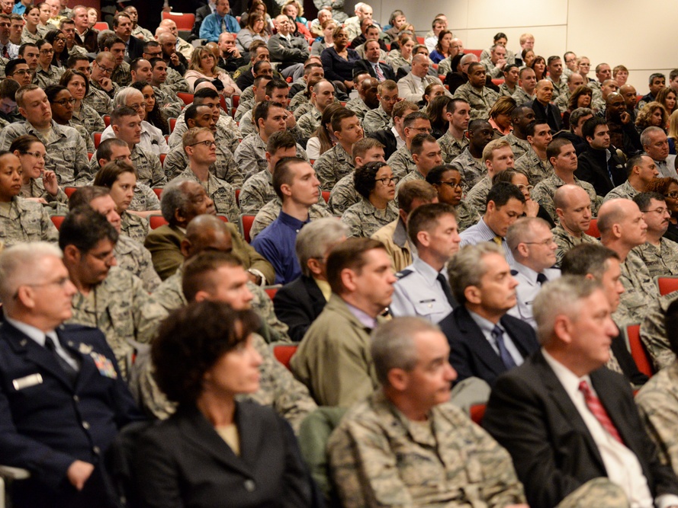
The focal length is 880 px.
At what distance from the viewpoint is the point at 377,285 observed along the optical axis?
8.50 feet

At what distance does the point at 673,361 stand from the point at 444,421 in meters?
0.88

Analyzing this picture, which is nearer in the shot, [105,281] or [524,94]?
[105,281]

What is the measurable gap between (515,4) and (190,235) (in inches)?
428

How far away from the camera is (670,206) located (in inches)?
213

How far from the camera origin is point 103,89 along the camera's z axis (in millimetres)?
7389

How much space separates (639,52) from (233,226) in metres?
9.00

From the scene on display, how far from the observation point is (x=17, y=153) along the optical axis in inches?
179

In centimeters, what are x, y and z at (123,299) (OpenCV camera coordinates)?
(-70, 15, 288)

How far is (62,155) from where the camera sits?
5478mm

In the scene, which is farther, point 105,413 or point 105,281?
point 105,281

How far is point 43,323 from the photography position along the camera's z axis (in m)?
2.27

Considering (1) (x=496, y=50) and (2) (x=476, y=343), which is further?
(1) (x=496, y=50)

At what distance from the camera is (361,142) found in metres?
5.35

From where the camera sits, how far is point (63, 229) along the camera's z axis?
9.29 ft

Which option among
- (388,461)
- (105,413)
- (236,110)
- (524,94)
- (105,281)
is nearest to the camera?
(388,461)

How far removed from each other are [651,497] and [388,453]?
0.76 m

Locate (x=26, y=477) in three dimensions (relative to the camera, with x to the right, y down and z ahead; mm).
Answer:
(-722, 518, 2041)

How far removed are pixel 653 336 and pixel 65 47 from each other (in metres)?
6.72

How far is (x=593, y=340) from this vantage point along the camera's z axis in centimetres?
224

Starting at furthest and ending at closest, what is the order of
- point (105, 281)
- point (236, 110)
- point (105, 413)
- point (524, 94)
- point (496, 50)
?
point (496, 50), point (524, 94), point (236, 110), point (105, 281), point (105, 413)

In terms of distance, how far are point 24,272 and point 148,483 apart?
2.59 ft

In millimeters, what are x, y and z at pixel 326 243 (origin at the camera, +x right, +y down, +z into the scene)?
(-46, -38, 3113)
